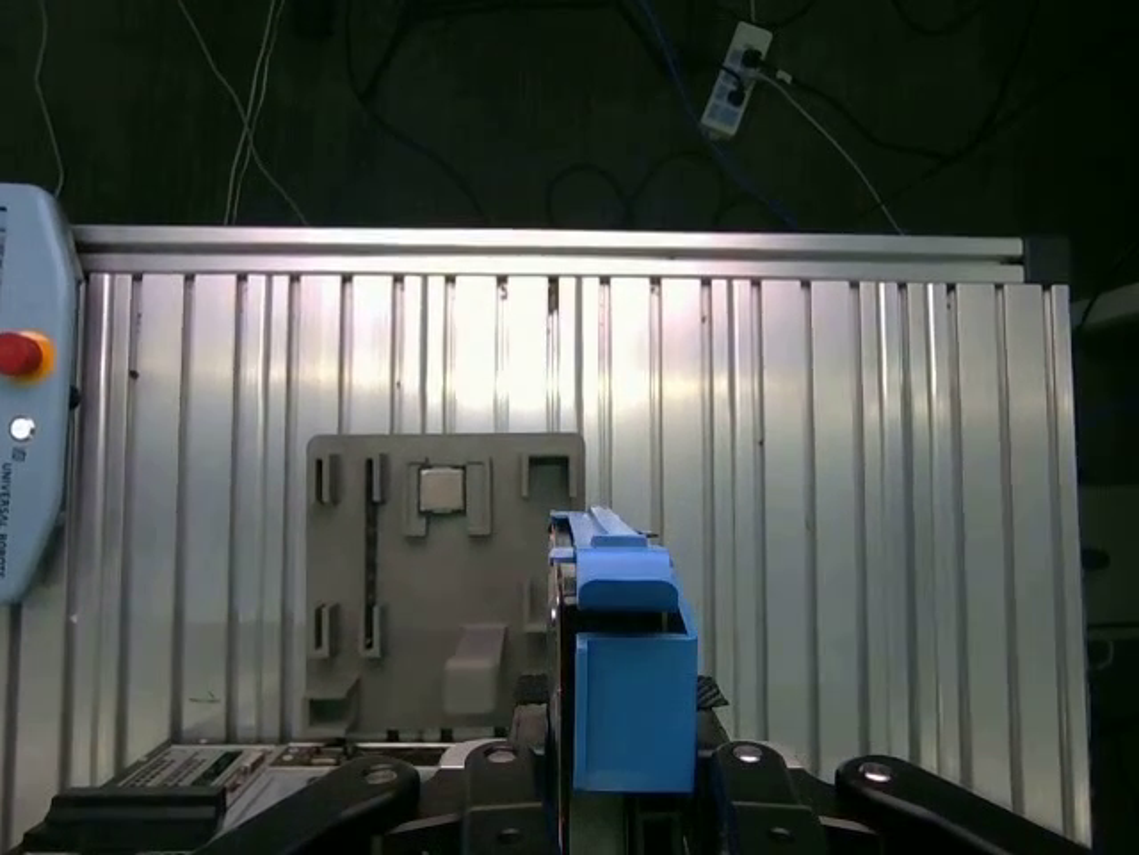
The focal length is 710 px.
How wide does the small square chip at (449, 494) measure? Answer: 1.3 inches
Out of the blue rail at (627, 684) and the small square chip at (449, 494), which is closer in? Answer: The blue rail
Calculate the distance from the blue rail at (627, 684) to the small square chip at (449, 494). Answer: 16.5 inches
